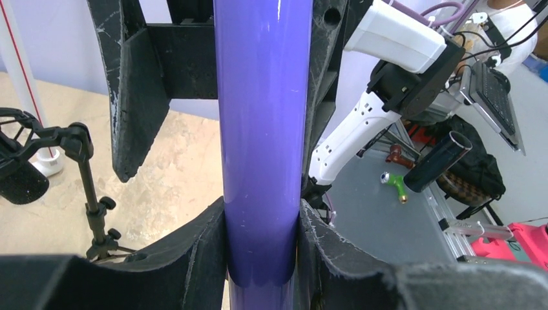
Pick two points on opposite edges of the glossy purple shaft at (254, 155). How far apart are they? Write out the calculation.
True size: about 3.1 cm
Edges: (221, 155), (302, 155)
Size in the image = 302 - 221 = 81 px
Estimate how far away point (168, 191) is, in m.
0.597
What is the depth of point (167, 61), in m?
0.165
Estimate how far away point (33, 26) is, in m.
0.626
